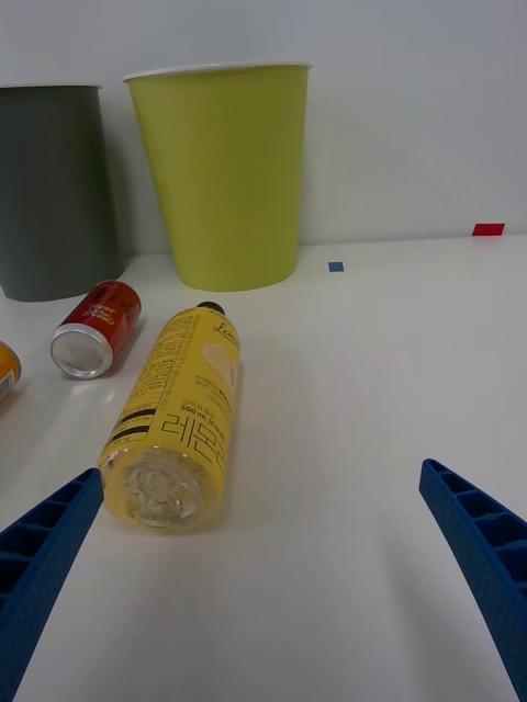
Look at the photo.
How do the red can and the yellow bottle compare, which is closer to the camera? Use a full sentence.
Between the red can and the yellow bottle, the one that comes first in depth is the yellow bottle.
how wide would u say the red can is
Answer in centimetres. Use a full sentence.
The red can has a width of 5.4 cm.
